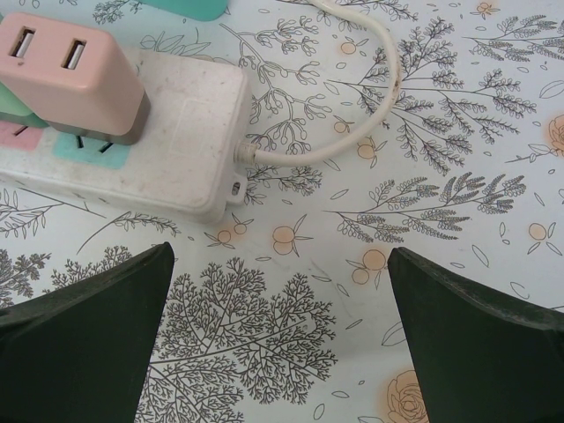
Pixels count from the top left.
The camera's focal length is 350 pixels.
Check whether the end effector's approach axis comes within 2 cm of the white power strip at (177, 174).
No.
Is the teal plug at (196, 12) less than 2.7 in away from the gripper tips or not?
No.
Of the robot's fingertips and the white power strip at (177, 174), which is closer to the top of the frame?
The white power strip at (177, 174).
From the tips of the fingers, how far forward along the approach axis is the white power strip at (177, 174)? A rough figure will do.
3 cm.
